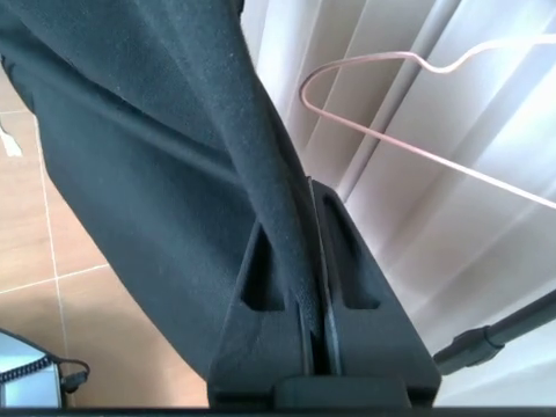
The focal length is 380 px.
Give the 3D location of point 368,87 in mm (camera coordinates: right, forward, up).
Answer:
(206, 856, 277)

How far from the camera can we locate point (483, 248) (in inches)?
28.06

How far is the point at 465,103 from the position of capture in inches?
26.21

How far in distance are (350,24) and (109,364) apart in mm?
1060

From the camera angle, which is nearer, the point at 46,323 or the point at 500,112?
the point at 500,112

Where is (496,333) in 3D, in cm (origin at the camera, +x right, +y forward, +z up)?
(23.6, 40.5, -13.5)

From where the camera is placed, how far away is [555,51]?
0.52 metres

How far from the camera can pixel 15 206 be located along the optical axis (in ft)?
3.95

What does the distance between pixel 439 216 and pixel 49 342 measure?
3.441 feet

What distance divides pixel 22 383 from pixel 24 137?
95.4 cm

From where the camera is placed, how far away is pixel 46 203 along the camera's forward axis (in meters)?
1.24

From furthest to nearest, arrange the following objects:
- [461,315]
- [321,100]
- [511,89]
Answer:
[321,100] > [461,315] > [511,89]

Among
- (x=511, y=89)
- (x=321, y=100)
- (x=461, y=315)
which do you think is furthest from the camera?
(x=321, y=100)

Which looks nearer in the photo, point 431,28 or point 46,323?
point 431,28

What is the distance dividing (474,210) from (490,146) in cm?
12.6

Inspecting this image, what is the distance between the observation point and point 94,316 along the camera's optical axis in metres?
1.06

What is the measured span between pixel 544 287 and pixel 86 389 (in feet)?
3.47

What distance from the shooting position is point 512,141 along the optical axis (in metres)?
0.61

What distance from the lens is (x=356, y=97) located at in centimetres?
89.9

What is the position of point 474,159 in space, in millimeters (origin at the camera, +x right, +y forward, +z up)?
(355, 680, 89)

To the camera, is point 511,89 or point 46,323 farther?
point 46,323

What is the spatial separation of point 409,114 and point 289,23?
18.68 inches

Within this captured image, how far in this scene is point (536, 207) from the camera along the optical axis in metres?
0.60
